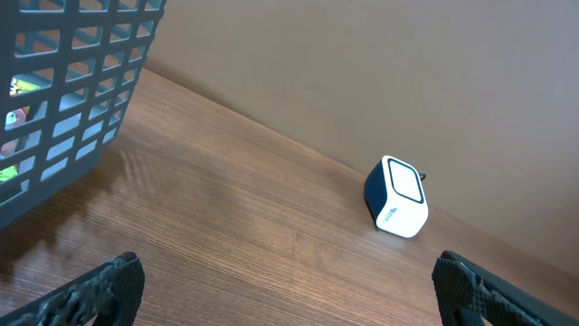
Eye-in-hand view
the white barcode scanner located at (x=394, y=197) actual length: 15 cm
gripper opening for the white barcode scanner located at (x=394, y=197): 10 cm
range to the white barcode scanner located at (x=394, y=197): 48 cm
